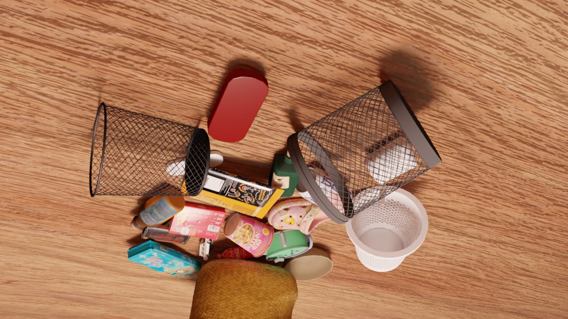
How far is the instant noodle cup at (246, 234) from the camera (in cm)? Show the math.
Edges: (224, 225), (271, 243)
Physical size across the line of sight ≈ 13.4 cm
Size in pixels = √((271 − 224)² + (243 − 225)²) = 50 px
Focal length ≈ 480 px
Distance = focal length × physical size / size in pixels = 480 × 13.4 / 50 = 128.6 cm
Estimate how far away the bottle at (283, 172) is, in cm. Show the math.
Edges: (289, 157), (280, 196)
Physical size across the line of sight ≈ 9.4 cm
Size in pixels = √((289 − 280)² + (196 − 157)²) = 40 px
Distance = focal length × physical size / size in pixels = 480 × 9.4 / 40 = 112.8 cm
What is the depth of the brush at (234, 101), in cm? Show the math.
Edges: (253, 70), (222, 141)
Physical size across the line of sight ≈ 15.6 cm
Size in pixels = √((253 − 222)² + (141 − 70)²) = 77 px
Distance = focal length × physical size / size in pixels = 480 × 15.6 / 77 = 97.2 cm
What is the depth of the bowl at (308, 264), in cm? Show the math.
Edges: (292, 274), (329, 256)
Physical size across the line of sight ≈ 12.7 cm
Size in pixels = √((329 − 292)² + (274 − 256)²) = 41 px
Distance = focal length × physical size / size in pixels = 480 × 12.7 / 41 = 148.7 cm
